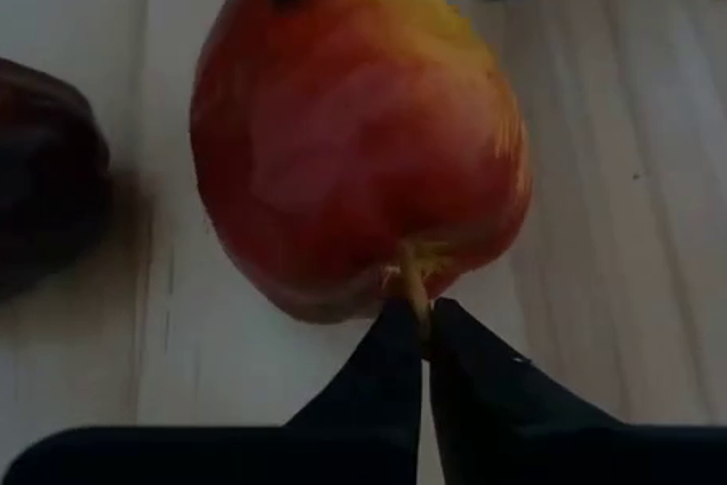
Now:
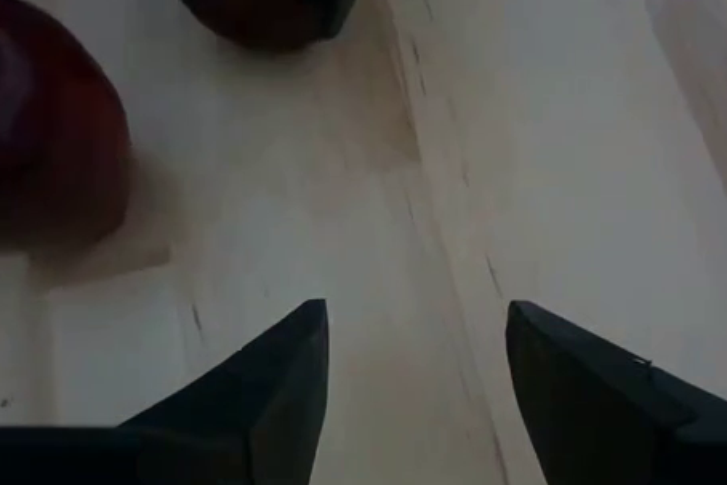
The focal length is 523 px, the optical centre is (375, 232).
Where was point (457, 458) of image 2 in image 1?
out of view
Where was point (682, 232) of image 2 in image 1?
out of view
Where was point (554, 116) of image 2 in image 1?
hidden
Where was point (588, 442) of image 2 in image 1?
on the gripper
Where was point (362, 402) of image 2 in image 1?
out of view
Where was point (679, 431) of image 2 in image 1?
on the gripper
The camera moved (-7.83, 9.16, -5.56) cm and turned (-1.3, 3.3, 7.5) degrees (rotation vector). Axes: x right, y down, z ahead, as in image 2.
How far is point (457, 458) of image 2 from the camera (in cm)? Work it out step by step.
In image 1: out of view, so can't triangulate
Depth by eye ≈ 16.5 cm
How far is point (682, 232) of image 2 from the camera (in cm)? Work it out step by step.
In image 1: out of view, so can't triangulate
Depth by eye ≈ 19.0 cm
